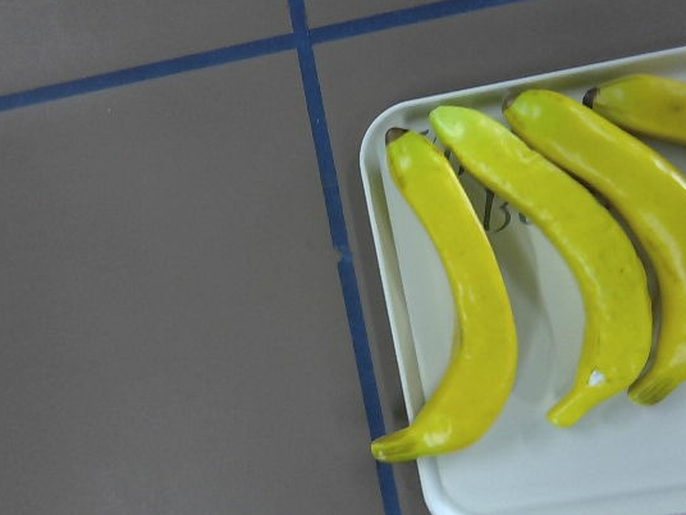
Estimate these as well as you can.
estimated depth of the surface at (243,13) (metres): 0.351
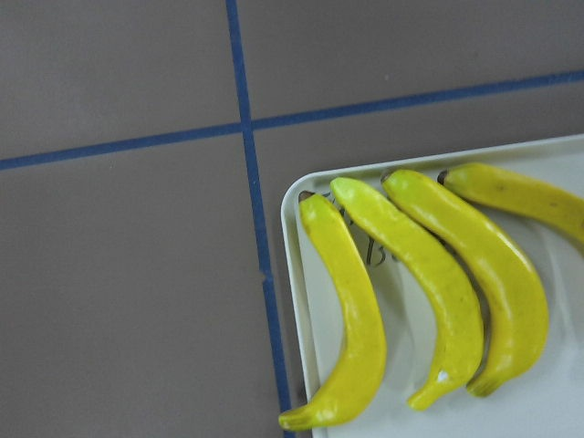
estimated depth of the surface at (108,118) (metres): 0.396
